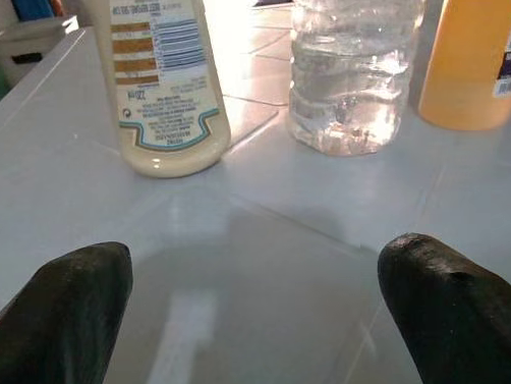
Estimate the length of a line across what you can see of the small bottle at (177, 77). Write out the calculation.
True size ≈ 4.8 cm
Endpoints: (109, 92), (215, 70)
Size in pixels = √((215 − 109)² + (92 − 70)²) = 108 px
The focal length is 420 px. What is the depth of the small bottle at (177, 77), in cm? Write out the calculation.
Depth = focal length × true size / size in pixels = 420 × 4.8 / 108 = 18.7 cm
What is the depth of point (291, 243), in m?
0.171
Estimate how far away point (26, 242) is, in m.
0.188
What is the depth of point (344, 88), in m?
0.196
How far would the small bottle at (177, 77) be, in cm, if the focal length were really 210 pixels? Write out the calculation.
Depth = focal length × true size / size in pixels = 210 × 4.8 / 108 = 9.3 cm
